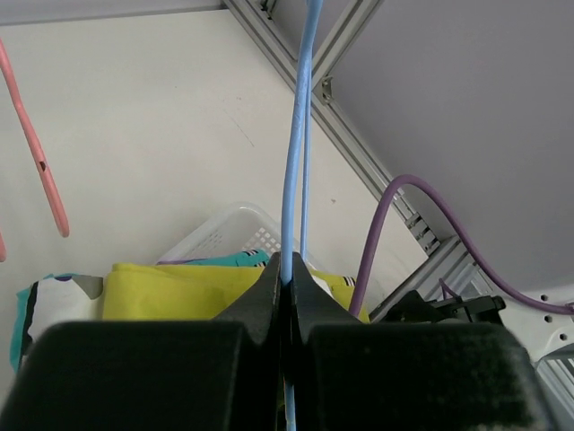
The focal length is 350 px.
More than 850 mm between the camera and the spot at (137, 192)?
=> No
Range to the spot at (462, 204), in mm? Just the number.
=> 748
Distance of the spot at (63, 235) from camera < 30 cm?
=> No
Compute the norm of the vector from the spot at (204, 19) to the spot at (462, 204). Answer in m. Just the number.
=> 0.679
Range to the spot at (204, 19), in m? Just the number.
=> 0.740
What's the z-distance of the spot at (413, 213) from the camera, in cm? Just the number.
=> 79.3
